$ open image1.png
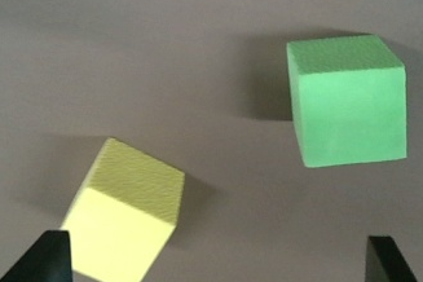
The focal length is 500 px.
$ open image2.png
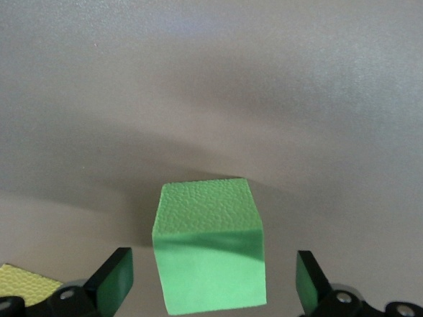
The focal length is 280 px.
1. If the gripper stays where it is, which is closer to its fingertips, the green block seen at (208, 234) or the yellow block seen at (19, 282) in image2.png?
The green block.
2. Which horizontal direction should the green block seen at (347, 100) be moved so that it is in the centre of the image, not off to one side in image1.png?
Left.
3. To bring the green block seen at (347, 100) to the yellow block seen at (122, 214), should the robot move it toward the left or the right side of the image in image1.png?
Left.
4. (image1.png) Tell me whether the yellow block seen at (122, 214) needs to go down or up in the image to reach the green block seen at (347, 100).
Up.
